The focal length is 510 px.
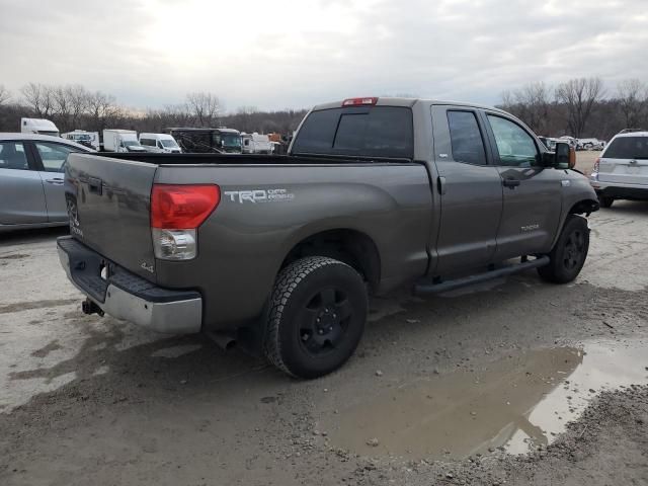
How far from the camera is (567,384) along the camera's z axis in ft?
12.0

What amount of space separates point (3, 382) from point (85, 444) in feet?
3.58

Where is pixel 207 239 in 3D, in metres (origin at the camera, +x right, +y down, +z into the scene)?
(-0.66, -0.02, 2.89)

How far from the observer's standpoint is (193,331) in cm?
300

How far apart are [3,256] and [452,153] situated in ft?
19.8

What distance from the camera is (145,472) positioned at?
264cm

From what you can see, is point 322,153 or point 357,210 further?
point 322,153

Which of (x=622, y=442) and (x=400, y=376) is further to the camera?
(x=400, y=376)

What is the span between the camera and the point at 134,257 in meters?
3.13

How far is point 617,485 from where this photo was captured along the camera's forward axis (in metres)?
2.59

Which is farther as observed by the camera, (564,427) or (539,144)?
(539,144)

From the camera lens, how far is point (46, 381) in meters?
3.53

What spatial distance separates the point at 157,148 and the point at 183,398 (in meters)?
34.1

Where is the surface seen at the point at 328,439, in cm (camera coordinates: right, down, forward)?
(3, 114, 296)

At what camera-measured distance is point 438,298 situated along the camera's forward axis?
5.49m

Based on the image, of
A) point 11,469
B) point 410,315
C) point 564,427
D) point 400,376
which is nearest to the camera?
point 11,469

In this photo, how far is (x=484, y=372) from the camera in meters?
3.82

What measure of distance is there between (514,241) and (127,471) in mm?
3932

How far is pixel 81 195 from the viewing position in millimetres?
3721

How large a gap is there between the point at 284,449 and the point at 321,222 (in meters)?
1.41

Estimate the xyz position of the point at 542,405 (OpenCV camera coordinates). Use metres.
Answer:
(1.43, 1.07, 3.36)

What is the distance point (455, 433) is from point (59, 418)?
93.5 inches

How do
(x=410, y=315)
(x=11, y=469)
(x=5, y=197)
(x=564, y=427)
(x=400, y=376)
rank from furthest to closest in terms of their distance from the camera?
(x=5, y=197), (x=410, y=315), (x=400, y=376), (x=564, y=427), (x=11, y=469)
